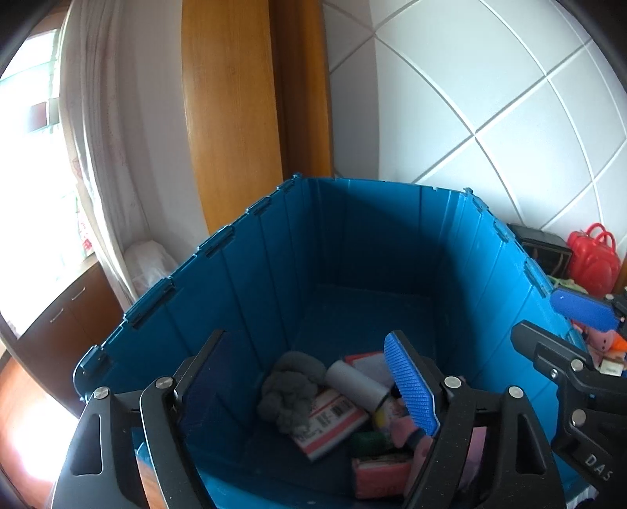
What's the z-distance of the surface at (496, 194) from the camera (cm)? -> 57.3cm
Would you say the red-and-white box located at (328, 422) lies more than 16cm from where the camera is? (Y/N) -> Y
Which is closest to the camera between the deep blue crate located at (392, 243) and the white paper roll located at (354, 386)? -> the white paper roll
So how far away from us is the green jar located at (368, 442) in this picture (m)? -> 0.279m
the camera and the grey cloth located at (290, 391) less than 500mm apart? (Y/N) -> Y
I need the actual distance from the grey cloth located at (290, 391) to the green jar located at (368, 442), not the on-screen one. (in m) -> 0.145m
